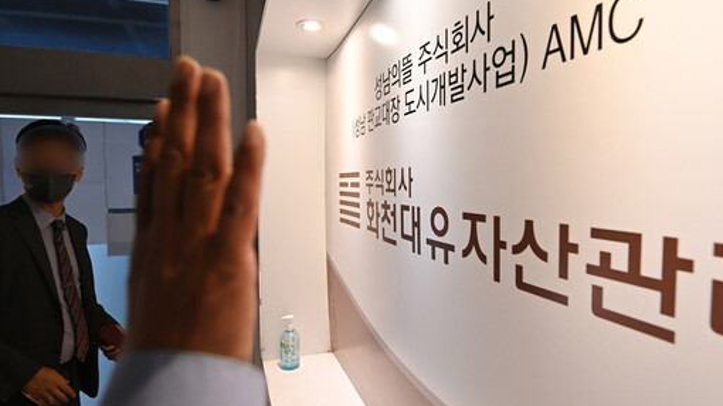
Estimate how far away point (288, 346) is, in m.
1.39
